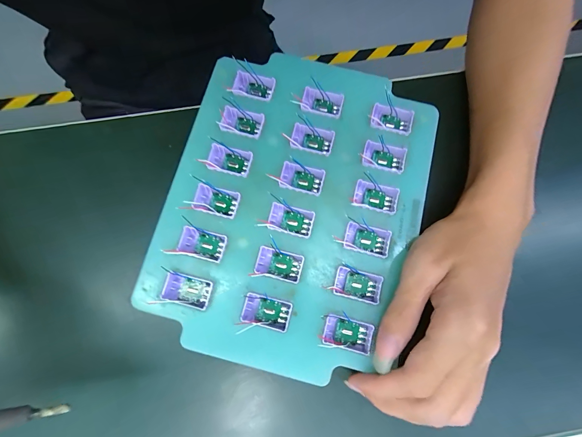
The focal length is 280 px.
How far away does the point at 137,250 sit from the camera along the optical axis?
13.77 inches

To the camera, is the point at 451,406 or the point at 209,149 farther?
the point at 209,149

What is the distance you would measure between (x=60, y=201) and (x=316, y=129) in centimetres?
29.5

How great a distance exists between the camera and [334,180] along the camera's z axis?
0.209 metres

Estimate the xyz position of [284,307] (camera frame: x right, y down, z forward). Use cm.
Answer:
(-0.4, 6.1, 19.7)

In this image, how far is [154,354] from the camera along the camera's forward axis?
1.067ft

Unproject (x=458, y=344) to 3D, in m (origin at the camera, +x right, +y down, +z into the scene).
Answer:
(0.086, 0.065, 0.146)

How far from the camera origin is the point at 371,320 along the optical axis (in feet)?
0.612

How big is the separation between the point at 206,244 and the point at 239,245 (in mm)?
27

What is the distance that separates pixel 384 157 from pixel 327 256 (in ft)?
0.301

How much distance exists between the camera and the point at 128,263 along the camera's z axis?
343 mm

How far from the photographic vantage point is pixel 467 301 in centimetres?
15.5

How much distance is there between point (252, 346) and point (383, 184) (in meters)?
0.143

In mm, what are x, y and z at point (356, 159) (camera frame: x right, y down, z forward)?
(49, -44, 214)

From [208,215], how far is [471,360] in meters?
0.182

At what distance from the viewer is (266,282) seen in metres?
0.191

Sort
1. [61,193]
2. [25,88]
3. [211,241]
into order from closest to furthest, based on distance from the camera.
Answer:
1. [211,241]
2. [61,193]
3. [25,88]

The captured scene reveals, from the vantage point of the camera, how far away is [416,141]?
21.4 centimetres

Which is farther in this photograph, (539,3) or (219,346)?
(539,3)

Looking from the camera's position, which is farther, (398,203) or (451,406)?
(398,203)

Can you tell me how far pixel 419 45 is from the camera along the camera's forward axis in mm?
1129

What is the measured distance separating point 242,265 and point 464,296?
13.4 centimetres

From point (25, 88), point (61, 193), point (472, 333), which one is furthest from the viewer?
point (25, 88)
